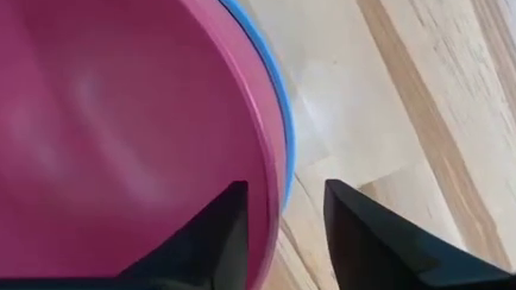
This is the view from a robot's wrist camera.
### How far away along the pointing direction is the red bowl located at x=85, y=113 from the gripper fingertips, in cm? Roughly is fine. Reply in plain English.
Only counting the approach direction, the red bowl located at x=85, y=113 is forward of the fingertip plane by 6 centimetres.

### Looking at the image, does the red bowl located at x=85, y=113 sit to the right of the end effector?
no

